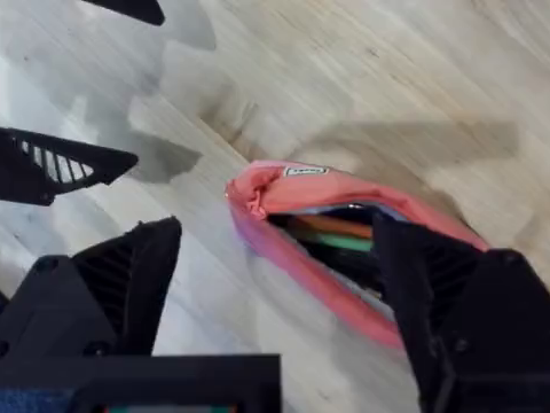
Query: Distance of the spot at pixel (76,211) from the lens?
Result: 0.430 m
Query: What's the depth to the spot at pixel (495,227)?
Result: 0.367 m
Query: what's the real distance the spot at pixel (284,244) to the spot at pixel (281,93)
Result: 0.153 m
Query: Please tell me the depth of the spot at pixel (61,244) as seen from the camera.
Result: 0.438 m
